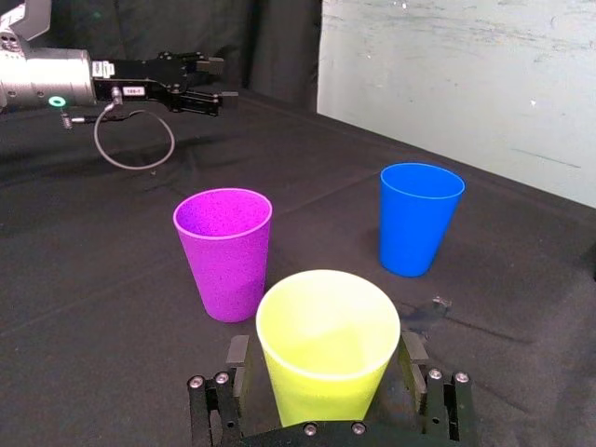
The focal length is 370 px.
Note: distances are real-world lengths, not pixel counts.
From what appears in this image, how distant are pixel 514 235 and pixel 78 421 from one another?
39.1cm

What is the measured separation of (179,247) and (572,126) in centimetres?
66.2

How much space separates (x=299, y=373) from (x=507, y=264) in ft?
0.884

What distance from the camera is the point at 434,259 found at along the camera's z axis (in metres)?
0.333

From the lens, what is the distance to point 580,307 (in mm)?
285

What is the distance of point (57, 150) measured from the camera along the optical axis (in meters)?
0.529

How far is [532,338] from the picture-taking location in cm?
25.8

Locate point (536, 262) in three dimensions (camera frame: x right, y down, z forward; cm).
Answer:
(21.5, 3.0, 33.2)

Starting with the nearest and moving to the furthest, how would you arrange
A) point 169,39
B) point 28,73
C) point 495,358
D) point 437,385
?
point 437,385, point 495,358, point 28,73, point 169,39

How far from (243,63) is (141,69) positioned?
21.33 inches

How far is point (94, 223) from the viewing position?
1.220ft

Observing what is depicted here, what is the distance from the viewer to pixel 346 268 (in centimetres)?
32.0

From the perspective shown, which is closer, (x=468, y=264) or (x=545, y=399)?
(x=545, y=399)

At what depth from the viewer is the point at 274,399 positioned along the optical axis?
0.216 meters

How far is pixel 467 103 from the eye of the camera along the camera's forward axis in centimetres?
74.0

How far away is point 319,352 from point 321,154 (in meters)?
0.391

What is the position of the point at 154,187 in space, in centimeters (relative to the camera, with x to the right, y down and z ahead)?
(-17.7, -5.0, 43.9)

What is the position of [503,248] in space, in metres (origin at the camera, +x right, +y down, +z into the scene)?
(0.193, 0.018, 0.349)

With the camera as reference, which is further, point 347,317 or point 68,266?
point 68,266

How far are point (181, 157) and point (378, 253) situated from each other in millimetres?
324

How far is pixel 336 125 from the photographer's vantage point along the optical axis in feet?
2.138

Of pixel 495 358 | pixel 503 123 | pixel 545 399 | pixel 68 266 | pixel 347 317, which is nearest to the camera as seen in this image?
pixel 347 317

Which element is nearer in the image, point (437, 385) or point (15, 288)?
point (437, 385)
